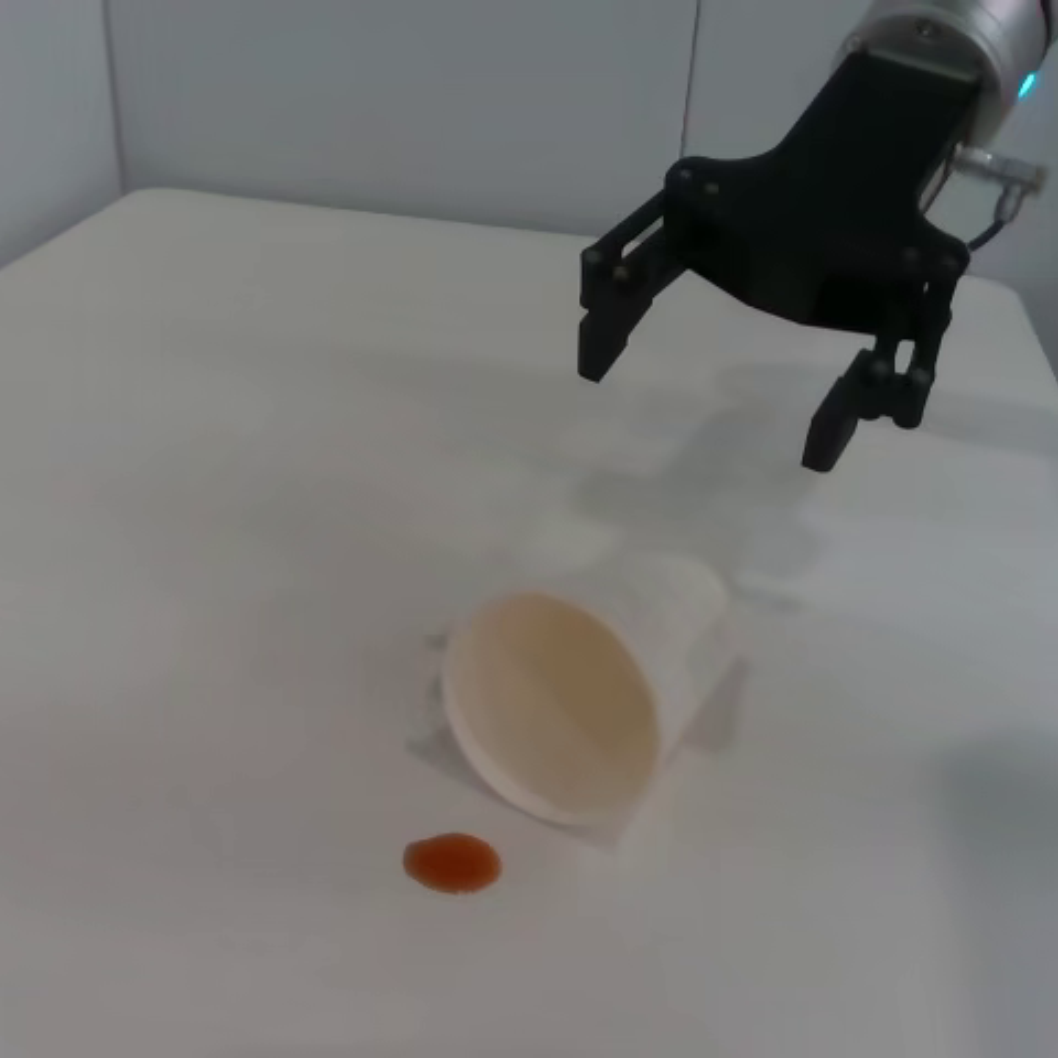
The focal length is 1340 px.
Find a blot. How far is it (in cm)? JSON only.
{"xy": [450, 860], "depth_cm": 38.0}
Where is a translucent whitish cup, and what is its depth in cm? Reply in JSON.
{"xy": [576, 682], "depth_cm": 42.9}
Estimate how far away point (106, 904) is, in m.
0.358
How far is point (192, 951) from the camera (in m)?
0.346
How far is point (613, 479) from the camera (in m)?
0.596
